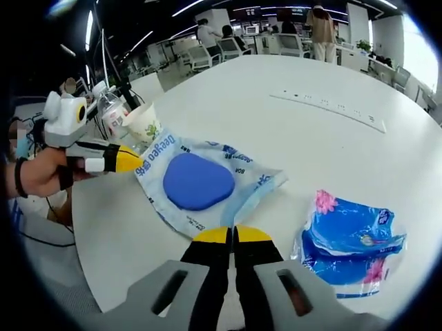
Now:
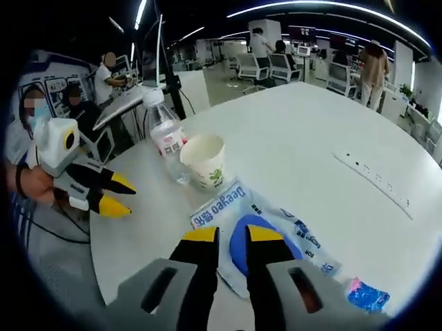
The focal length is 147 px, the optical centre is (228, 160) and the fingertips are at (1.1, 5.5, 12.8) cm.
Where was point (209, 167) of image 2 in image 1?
[143, 124]
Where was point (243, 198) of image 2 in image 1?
[174, 144]
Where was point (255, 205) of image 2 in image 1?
[184, 146]
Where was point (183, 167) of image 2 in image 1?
[129, 136]
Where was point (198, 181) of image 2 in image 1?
[140, 141]
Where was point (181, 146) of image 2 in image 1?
[123, 118]
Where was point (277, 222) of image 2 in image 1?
[206, 153]
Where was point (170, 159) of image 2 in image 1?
[118, 131]
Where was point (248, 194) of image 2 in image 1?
[178, 140]
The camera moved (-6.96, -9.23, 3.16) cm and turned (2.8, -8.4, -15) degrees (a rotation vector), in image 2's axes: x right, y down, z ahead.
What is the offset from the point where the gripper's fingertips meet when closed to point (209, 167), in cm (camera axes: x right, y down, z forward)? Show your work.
Same point in image 1: (143, 124)
Lens distortion: too large to triangulate
Depth by eye ≈ 20.2 cm
Right of the camera = (x − centre x) × depth ÷ focal length = (209 − 228) × 20.2 ÷ 147 = -2.6 cm
Down from the camera = (y − centre y) × depth ÷ focal length = (167 − 160) × 20.2 ÷ 147 = 1.0 cm
Offset = (right, down, depth) − fingertips = (-2.6, 1.0, 20.2) − (1.1, 5.5, 12.8) = (-3.7, -4.5, 7.4) cm
Between the fingers? no
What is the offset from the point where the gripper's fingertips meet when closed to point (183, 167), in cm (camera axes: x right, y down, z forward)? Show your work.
Same point in image 1: (129, 136)
Lens distortion: too large to triangulate
Depth by eye ≈ 24.5 cm
Right of the camera ≈ -7.7 cm
Down from the camera ≈ 1.2 cm
Offset = (right, down, depth) − fingertips = (-7.7, 1.2, 24.5) − (1.1, 5.5, 12.8) = (-8.8, -4.3, 11.7) cm
Between the fingers? no
